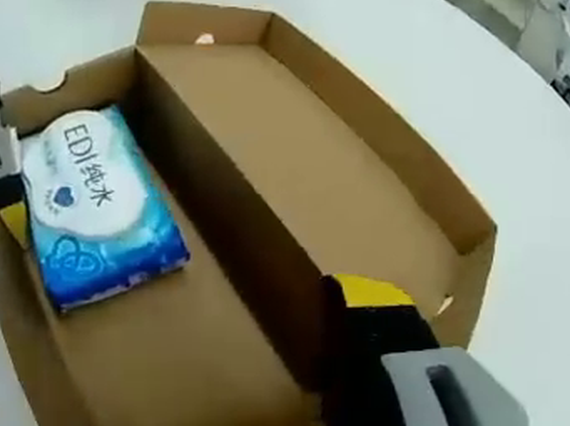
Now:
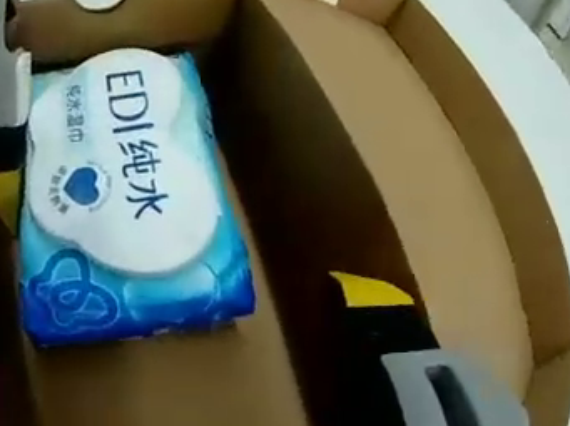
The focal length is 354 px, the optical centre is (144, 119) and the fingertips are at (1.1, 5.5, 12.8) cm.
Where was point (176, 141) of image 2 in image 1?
[113, 160]
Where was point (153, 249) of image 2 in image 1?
[111, 222]
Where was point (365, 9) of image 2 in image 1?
[237, 37]
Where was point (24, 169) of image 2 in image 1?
[26, 198]
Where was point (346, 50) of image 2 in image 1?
[221, 79]
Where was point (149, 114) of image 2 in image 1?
[94, 148]
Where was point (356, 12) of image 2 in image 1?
[231, 42]
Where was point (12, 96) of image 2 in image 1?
[10, 155]
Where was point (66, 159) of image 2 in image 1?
[50, 184]
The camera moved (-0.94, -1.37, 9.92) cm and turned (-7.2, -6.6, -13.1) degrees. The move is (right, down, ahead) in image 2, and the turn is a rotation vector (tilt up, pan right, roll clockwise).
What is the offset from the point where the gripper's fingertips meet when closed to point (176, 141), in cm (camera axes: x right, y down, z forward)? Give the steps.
Same point in image 1: (113, 160)
Lens distortion: small
Corrected for the turn = (113, 160) rotated by (7.2, 6.6, 13.1) degrees = (150, 112)
Disparity in y = 112 − 141 = -29 px
Pixels from centre = 112 − 119 = -7 px
Depth = (focal length × move down − pixels from centre × move ahead) ÷ disparity = (354 × (-1.37) − (-7) × 9.92) ÷ (-29) = (-484.98 − (-69.44)) ÷ (-29) = -415.54 ÷ (-29) = 14.3 cm
Right of the camera = (x − centre x) × depth ÷ focal length = (176 − 144) × 14.3 ÷ 354 = 1.3 cm
Down from the camera = (y − centre y) × depth ÷ focal length = (141 − 119) × 14.3 ÷ 354 = 0.9 cm
Offset = (right, down, depth) − fingertips = (1.3, 0.9, 14.3) − (1.1, 5.5, 12.8) = (0.2, -4.6, 1.5) cm
Between the fingers? no
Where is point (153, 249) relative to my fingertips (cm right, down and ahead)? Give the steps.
Same point in image 1: (111, 222)
Lens distortion: small
Corrected for the turn = (111, 222) rotated by (7.2, 6.6, 13.1) degrees = (135, 170)
Disparity in y = 170 − 249 = -79 px
Pixels from centre = 170 − 119 = 51 px
Depth = (focal length × move down − pixels from centre × move ahead) ÷ disparity = (354 × (-1.37) − 51 × 9.92) ÷ (-79) = (-484.98 − 505.92) ÷ (-79) = -990.9 ÷ (-79) = 12.5 cm
Right of the camera ≈ 0.3 cm
Down from the camera ≈ 4.8 cm
Offset = (right, down, depth) − fingertips = (0.3, 4.8, 12.5) − (1.1, 5.5, 12.8) = (-0.8, -0.7, -0.3) cm
Between the fingers? yes
